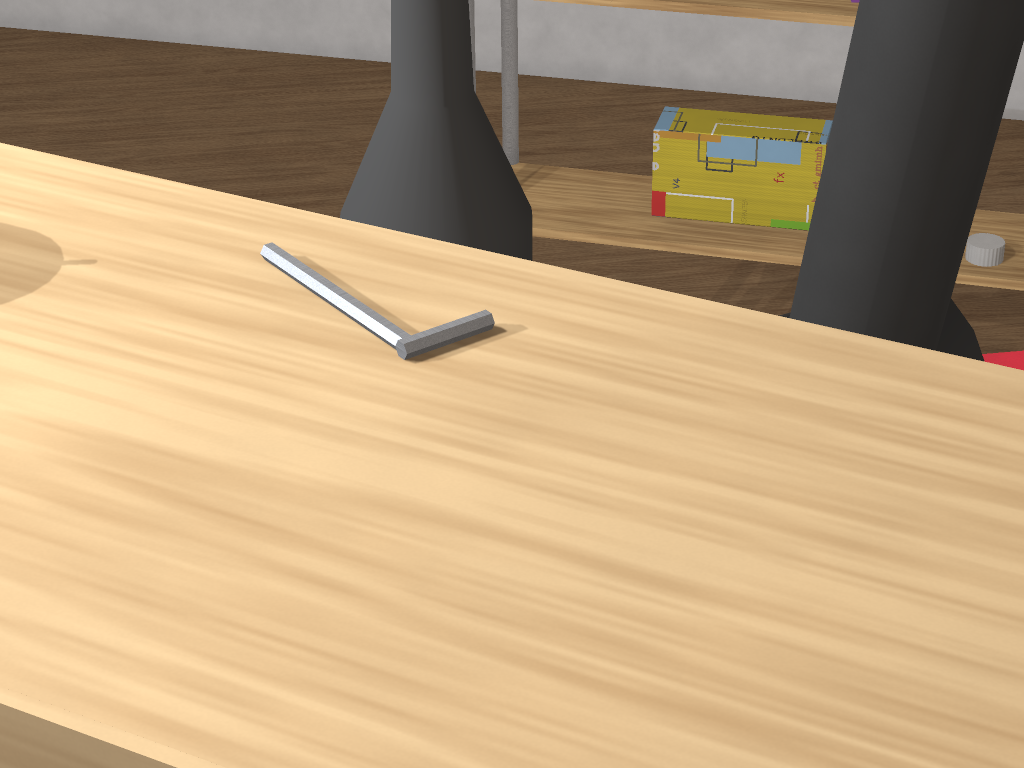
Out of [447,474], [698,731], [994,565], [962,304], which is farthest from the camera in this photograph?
[962,304]

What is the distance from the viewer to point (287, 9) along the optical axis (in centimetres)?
381.8

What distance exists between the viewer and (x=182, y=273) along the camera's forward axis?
0.539 meters

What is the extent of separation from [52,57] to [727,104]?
1.266m

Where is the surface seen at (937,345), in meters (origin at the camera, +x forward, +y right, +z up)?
(0.829, 0.171, 0.016)

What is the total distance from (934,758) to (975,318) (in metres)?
2.611

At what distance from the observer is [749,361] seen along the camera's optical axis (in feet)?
1.622

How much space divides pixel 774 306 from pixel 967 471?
8.248ft

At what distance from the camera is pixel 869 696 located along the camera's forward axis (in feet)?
1.254

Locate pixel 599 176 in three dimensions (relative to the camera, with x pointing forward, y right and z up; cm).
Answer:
(213.2, 9.1, 21.5)

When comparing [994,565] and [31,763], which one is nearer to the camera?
[31,763]

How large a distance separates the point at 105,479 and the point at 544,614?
10.8 cm

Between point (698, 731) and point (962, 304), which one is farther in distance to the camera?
point (962, 304)

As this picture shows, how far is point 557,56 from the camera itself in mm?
3717

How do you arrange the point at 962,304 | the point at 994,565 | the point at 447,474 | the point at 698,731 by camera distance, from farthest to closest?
the point at 962,304 > the point at 447,474 > the point at 994,565 > the point at 698,731

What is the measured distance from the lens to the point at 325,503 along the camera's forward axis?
0.441 meters

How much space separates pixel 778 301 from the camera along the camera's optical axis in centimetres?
295.9

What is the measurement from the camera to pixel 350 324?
513 millimetres

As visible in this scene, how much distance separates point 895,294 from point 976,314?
7.172 ft

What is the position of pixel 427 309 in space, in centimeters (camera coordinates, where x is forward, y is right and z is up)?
(51.9, -2.1, 1.9)

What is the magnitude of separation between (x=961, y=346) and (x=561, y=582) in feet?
1.534

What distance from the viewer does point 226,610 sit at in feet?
1.337
